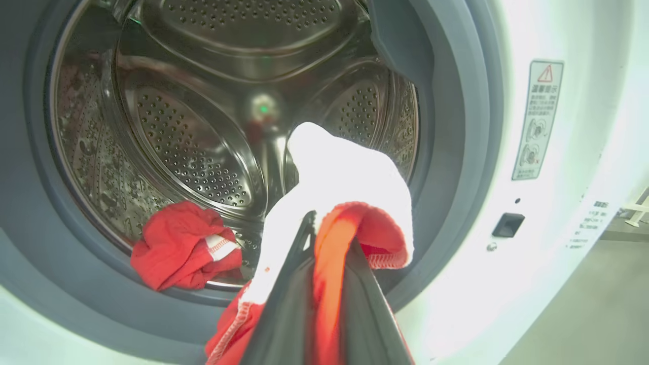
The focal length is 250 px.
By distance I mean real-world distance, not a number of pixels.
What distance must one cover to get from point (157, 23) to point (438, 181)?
1.371 ft

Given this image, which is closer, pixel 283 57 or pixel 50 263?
pixel 50 263

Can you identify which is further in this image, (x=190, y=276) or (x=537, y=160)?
(x=190, y=276)

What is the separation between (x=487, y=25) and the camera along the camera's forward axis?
129mm

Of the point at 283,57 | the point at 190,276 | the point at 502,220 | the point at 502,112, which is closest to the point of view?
the point at 502,112

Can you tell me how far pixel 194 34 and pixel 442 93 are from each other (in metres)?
0.362

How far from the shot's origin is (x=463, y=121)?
156 mm

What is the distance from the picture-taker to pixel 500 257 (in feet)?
0.703

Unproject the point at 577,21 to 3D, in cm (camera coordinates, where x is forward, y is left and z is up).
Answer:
(13.4, -14.8, 9.1)

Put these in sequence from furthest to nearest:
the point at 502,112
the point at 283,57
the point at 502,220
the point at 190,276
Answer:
the point at 283,57 > the point at 190,276 > the point at 502,220 > the point at 502,112

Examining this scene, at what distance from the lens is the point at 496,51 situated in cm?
13.7

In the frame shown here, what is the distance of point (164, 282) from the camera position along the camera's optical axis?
234 millimetres

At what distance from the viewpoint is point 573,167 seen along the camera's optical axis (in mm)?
176

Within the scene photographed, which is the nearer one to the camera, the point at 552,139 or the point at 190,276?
the point at 552,139

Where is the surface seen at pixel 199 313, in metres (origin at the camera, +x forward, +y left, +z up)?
(0.230, 0.116, -0.128)

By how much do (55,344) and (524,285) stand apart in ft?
1.275

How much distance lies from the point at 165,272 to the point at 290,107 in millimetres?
298

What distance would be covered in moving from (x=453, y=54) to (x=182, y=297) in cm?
29.6

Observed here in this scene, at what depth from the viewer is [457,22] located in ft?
0.412

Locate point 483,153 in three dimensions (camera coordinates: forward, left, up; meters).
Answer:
(0.166, -0.109, 0.016)

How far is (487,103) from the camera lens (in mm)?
150

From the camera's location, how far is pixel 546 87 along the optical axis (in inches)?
6.03

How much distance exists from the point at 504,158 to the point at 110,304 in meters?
0.318
